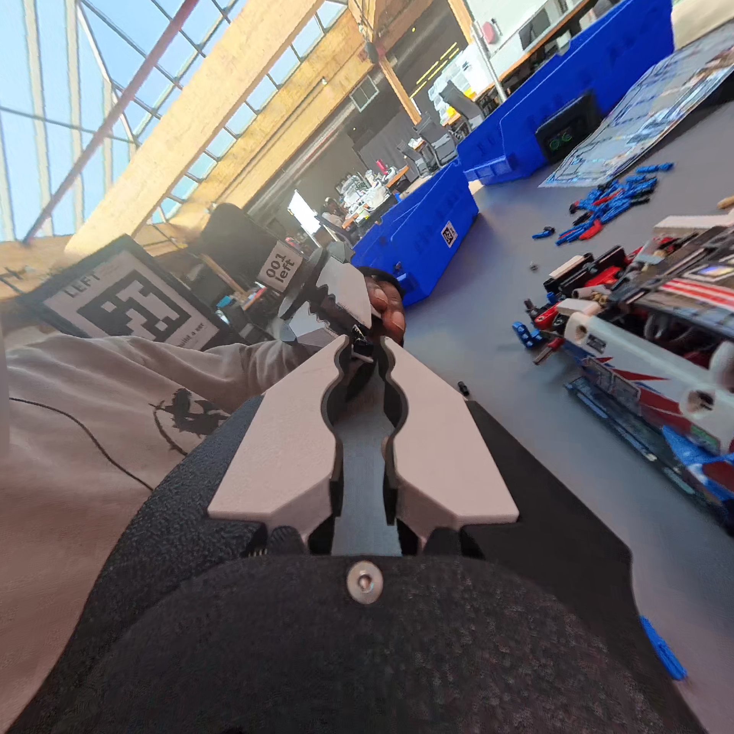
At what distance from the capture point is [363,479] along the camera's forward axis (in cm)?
26.7

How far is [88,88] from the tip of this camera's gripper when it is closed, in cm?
687.4

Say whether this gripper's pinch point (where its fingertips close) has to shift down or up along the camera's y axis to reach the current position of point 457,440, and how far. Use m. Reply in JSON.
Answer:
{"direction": "down", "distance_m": 0.034}

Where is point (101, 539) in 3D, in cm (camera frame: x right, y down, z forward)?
(-18.6, 12.1, 21.6)

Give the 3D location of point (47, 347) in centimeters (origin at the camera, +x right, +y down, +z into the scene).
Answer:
(-33.1, -2.0, 31.9)

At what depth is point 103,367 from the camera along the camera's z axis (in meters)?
0.33

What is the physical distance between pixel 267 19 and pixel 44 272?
4.58 metres

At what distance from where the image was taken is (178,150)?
4.38 m

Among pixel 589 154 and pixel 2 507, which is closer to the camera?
pixel 2 507

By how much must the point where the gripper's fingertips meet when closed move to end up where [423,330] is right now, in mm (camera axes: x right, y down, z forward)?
(72, -32, 242)

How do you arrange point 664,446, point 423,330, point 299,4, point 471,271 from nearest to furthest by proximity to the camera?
point 664,446 → point 423,330 → point 471,271 → point 299,4

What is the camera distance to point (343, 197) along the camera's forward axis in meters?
4.89

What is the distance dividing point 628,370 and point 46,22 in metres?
6.75

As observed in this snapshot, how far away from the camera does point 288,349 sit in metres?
0.40

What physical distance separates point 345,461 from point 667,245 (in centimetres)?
28.9

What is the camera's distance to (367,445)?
0.30 meters

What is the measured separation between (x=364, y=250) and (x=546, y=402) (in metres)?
0.54

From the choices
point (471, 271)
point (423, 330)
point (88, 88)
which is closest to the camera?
point (423, 330)

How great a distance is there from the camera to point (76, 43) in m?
4.02

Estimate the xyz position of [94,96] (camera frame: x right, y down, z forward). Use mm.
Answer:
(-3862, -3824, 4360)

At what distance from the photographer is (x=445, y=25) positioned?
16.307ft

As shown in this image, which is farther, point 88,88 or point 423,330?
point 88,88

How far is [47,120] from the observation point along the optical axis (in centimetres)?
416.2

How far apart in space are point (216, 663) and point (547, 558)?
0.06 metres

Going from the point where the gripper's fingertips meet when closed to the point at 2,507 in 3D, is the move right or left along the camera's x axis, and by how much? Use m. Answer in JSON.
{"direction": "left", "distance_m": 0.235}

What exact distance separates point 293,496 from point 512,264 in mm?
376
